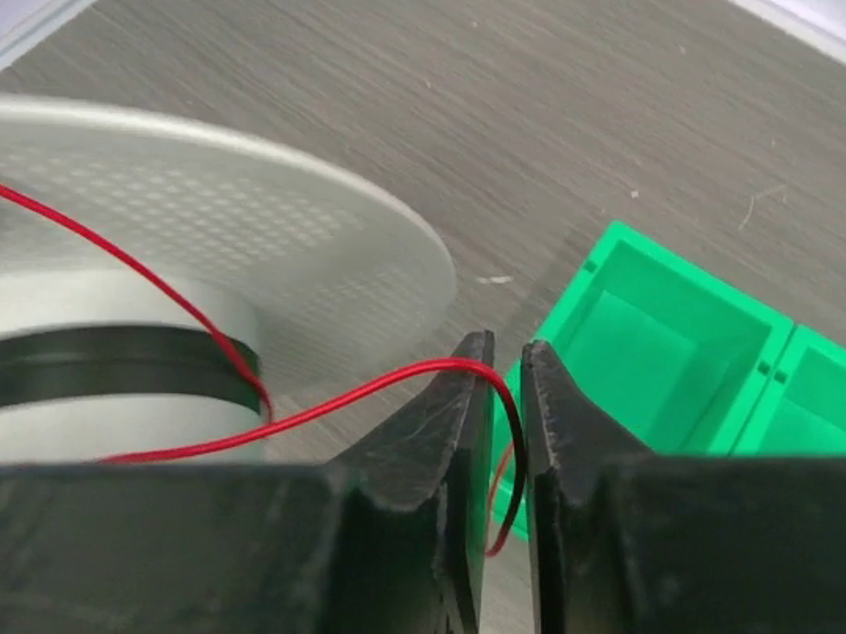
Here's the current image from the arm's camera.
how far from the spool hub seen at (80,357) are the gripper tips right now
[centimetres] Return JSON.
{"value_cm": 9.3}
